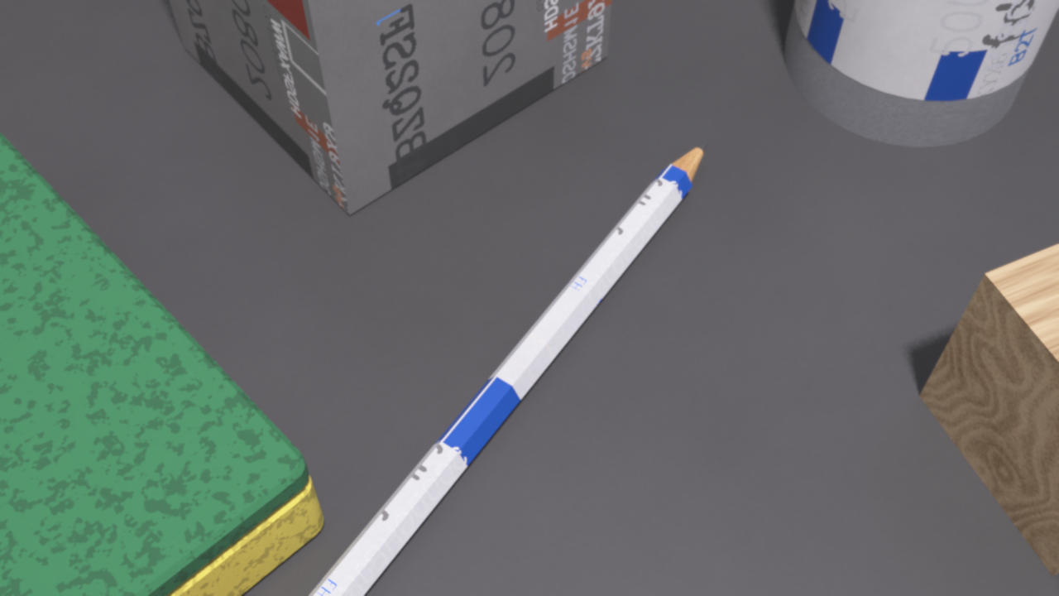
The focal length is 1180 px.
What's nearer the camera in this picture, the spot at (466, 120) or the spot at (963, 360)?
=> spot at (963, 360)
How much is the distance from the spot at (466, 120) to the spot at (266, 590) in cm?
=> 11.2
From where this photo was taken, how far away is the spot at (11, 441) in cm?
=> 19.8
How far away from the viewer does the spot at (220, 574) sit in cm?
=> 19.7
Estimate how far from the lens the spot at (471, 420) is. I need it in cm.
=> 22.1
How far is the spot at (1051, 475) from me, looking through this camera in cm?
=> 20.2
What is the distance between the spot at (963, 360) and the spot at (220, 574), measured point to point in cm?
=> 13.6
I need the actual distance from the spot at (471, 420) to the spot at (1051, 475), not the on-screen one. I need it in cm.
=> 10.2
